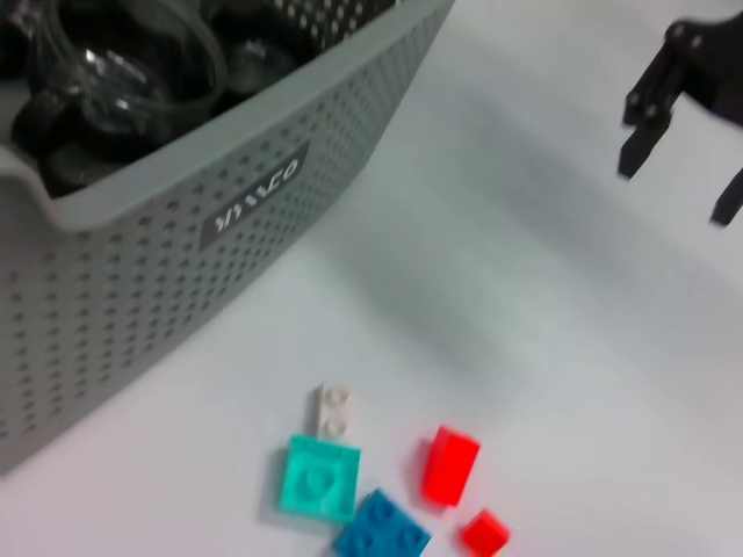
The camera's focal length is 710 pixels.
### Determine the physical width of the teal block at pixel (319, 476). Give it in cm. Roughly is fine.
3

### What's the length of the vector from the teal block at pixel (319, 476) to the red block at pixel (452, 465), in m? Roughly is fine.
0.06

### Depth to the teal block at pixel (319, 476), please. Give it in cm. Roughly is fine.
31

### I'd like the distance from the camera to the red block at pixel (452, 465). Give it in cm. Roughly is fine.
32

